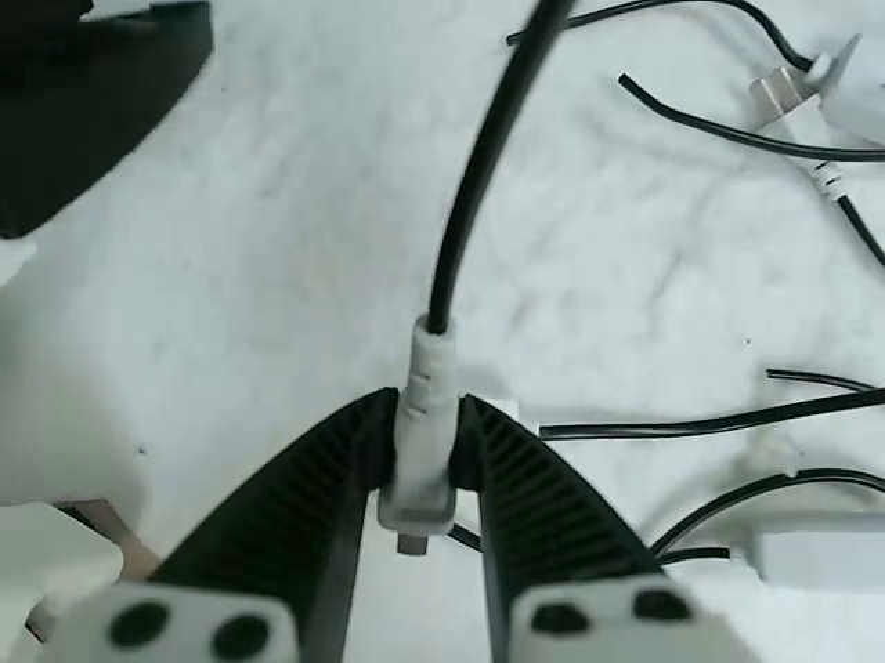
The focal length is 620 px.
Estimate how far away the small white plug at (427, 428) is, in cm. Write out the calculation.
True size ~ 1.2 cm
Edges: (395, 423), (455, 433)
Apparent size = sqrt((455 - 395)**2 + (433 - 423)**2) = 61 px
Depth = focal length * true size / apparent size = 620 * 1.2 / 61 = 12.2 cm
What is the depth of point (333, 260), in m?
0.250
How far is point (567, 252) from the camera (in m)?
0.242
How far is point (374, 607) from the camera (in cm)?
22.8
